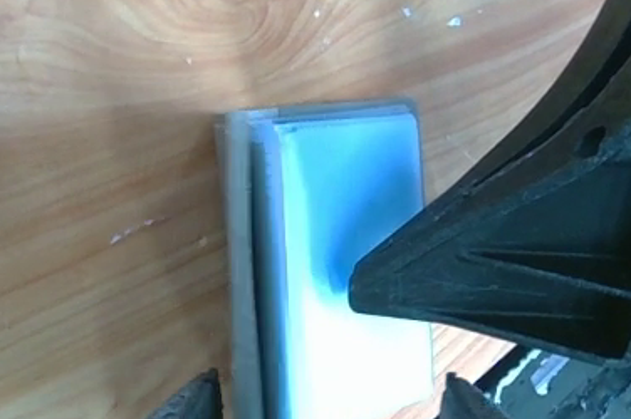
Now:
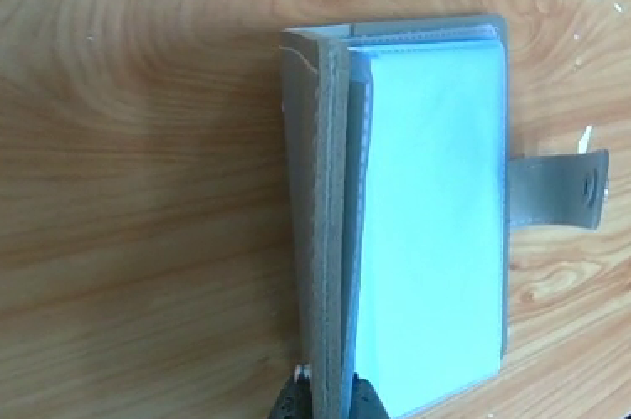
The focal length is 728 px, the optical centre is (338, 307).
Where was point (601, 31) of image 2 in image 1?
[348, 2]
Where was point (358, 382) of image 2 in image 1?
moved
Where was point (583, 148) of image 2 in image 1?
hidden
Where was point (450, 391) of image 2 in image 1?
hidden
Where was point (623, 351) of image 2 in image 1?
hidden
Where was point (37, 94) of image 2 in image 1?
out of view
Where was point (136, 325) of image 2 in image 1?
out of view
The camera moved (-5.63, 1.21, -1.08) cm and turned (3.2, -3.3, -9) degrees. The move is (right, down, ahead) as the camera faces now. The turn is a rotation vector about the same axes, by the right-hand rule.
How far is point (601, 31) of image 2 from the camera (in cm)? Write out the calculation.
Match in image 1: (348, 2)
Lens distortion: small
With the camera's turn undone = (348, 2) rotated by (-3.2, 3.3, 9) degrees = (433, 56)
Parallax in x = 433 - 601 = -168 px
Pixels from centre = 433 - 338 = 95 px
Depth = (focal length * move right - pixels from centre * move ahead) / parallax = (728 * (-5.63) - 95 * (-1.08)) / (-168) = (-4098.64 - (-102.6)) / (-168) = -3996.04 / (-168) = 23.8 cm
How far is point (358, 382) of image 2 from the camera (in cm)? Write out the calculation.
Match in image 1: it moved, so can't triangulate
Depth: about 14.1 cm
